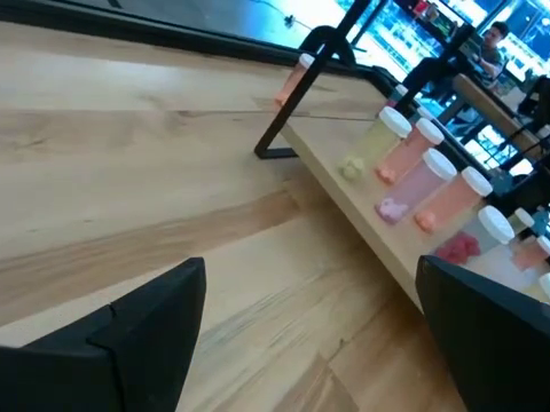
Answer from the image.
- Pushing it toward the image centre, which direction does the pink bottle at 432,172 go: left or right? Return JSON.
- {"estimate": "left"}
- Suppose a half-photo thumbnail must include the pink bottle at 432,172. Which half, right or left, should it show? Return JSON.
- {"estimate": "right"}
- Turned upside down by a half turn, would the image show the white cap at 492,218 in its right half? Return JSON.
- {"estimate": "no"}
